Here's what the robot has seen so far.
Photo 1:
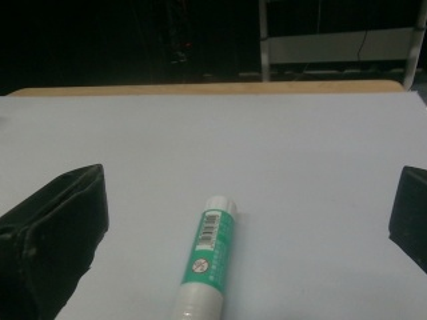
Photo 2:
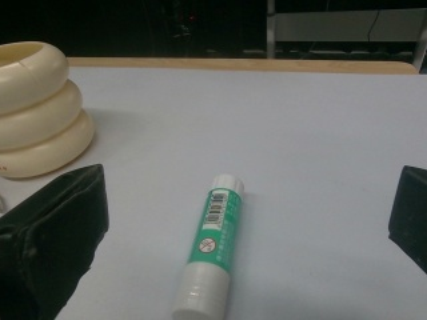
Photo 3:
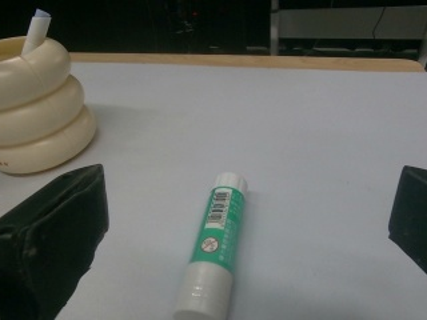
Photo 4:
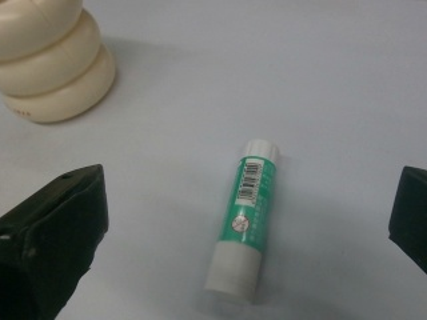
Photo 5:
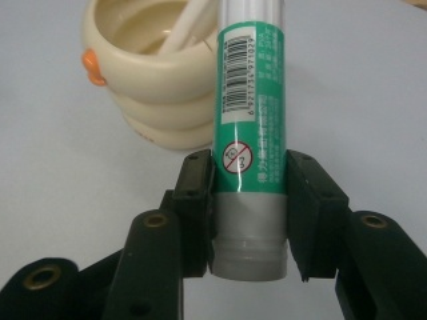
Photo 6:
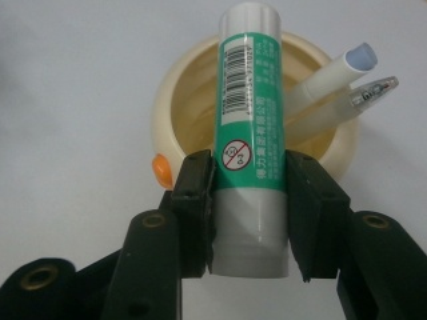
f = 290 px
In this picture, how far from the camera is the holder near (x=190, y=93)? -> approximately 16.0 cm
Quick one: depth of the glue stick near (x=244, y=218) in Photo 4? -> approximately 15.9 cm
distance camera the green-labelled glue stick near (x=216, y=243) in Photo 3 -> approximately 15.9 cm
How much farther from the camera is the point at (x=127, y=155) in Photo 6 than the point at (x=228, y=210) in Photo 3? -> 6.0 cm
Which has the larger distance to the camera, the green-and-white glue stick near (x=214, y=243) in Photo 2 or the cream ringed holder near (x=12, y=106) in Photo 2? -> the cream ringed holder
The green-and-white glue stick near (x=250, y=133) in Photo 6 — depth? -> approximately 8.9 cm
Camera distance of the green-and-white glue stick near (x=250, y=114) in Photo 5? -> approximately 8.4 cm
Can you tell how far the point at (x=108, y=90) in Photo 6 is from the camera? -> approximately 25.7 cm
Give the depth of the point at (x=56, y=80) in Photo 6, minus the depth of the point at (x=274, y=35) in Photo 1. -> -135.4 cm
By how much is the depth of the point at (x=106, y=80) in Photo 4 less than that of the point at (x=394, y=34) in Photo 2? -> 116.8 cm
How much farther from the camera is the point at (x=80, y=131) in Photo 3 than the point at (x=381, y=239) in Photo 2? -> 9.4 cm
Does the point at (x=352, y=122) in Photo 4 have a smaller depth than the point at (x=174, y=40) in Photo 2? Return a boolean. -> true
